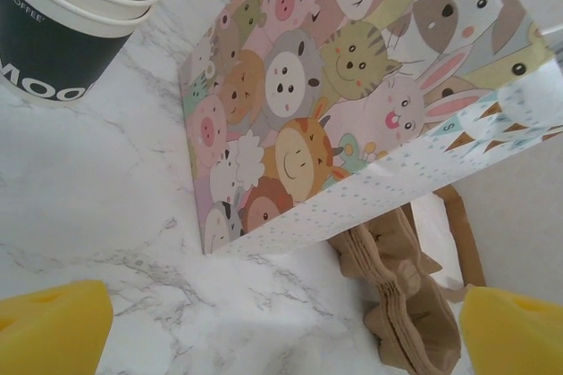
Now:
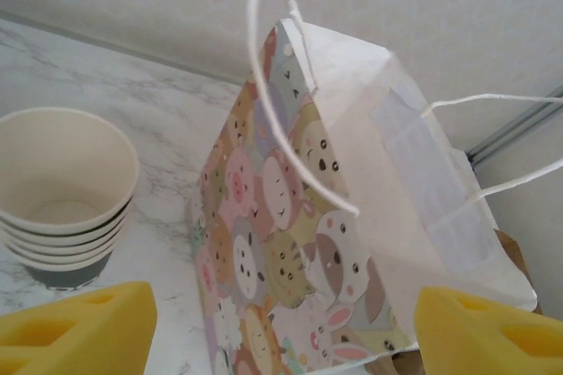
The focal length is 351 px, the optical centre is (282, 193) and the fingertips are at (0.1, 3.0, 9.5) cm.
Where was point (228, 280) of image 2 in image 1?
[250, 114]
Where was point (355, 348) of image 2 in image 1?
[461, 97]
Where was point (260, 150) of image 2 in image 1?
out of view
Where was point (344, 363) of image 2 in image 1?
[439, 125]
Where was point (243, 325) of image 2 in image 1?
[270, 153]
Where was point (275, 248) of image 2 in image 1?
[342, 44]
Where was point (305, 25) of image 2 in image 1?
out of view
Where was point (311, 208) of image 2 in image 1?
out of view
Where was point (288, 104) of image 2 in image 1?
out of view
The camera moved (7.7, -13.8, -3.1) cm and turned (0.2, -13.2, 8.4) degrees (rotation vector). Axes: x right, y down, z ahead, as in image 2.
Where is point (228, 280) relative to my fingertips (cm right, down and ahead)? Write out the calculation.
Same point in image 1: (250, 114)
Lens distortion: small
Without the rotation = (250, 114) rotated by (-0.2, 13.2, -8.4) degrees = (320, 115)
Shift in y = 115 - 280 = -165 px
Pixels from centre = 115 - 193 = -78 px
Depth = (focal length * move down - pixels from centre * move ahead) / shift = (351 * (-13.8) - (-78) * (-3.1)) / (-165) = (-4843.8 - 241.8) / (-165) = -5085.6 / (-165) = 30.8 cm
Right of the camera = (x - centre x) * depth / focal length = (228 - 282) * 30.8 / 351 = -4.7 cm
Down from the camera = (y - centre y) * depth / focal length = (280 - 193) * 30.8 / 351 = 7.6 cm
From the fingertips = (right, down, depth) - fingertips = (-4.7, 7.6, 30.8) - (0.1, 3.0, 9.5) = (-4.8, 4.6, 21.3) cm
Would closing now pinch that exact spot? no
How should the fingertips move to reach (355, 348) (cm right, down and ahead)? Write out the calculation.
Same point in image 1: (461, 97)
Lens distortion: small
Without the rotation = (461, 97) rotated by (-0.2, 13.2, -8.4) degrees = (558, 47)
Shift in y = 47 - 348 = -301 px
Pixels from centre = 47 - 193 = -146 px
Depth = (focal length * move down - pixels from centre * move ahead) / shift = (351 * (-13.8) - (-146) * (-3.1)) / (-301) = (-4843.8 - 452.6) / (-301) = -5296.4 / (-301) = 17.6 cm
Right of the camera = (x - centre x) * depth / focal length = (355 - 282) * 17.6 / 351 = 3.7 cm
Down from the camera = (y - centre y) * depth / focal length = (348 - 193) * 17.6 / 351 = 7.8 cm
From the fingertips = (right, down, depth) - fingertips = (3.7, 7.8, 17.6) - (0.1, 3.0, 9.5) = (3.6, 4.8, 8.1) cm
Would closing now pinch that exact spot? no
